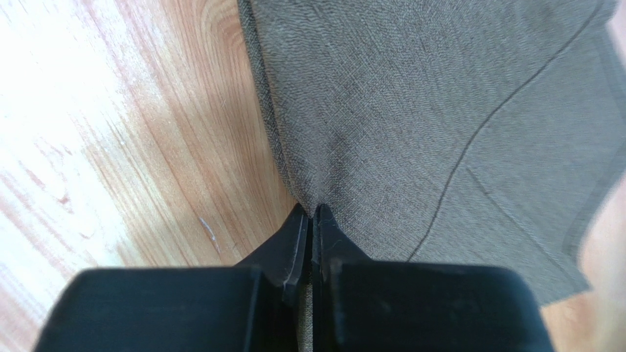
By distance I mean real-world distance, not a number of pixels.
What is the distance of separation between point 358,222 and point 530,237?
0.151 meters

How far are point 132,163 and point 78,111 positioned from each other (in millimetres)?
25

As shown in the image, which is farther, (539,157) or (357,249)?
(539,157)

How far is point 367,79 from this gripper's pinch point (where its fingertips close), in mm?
69

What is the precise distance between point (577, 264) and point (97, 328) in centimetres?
33.8

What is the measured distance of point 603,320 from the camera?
322mm

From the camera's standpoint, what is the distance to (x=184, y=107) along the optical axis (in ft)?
0.404

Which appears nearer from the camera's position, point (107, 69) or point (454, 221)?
point (107, 69)

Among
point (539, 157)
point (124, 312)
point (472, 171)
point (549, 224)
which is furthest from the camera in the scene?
point (549, 224)

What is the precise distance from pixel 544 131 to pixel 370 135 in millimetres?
140

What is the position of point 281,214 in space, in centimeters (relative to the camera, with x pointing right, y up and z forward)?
(-1.3, -1.9, 15.0)

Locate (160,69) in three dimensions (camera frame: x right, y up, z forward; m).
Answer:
(-0.055, 0.039, 0.117)

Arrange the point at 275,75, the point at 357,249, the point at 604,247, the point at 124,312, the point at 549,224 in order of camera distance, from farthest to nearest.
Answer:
the point at 604,247, the point at 549,224, the point at 275,75, the point at 357,249, the point at 124,312

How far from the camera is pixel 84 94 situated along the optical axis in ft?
0.359

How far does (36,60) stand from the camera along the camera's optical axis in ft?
0.336

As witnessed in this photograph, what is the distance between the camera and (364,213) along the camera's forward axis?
0.166m

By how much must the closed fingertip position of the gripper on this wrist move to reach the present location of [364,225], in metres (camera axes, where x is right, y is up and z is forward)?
(0.030, -0.009, 0.018)

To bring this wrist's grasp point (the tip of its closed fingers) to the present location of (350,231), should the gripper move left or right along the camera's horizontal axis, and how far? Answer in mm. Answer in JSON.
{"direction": "right", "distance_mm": 22}

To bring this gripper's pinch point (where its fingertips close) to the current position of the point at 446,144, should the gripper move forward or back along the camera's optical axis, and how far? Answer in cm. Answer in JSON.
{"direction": "forward", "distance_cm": 2.9}

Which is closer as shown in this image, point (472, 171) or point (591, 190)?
point (472, 171)

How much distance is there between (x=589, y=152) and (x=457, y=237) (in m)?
0.137

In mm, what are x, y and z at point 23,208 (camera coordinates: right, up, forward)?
(-100, -12, 109)

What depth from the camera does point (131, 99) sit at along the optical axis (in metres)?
0.115

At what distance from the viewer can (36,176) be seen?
0.109m

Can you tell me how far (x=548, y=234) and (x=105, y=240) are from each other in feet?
0.942

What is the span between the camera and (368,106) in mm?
154

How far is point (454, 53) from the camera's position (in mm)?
168
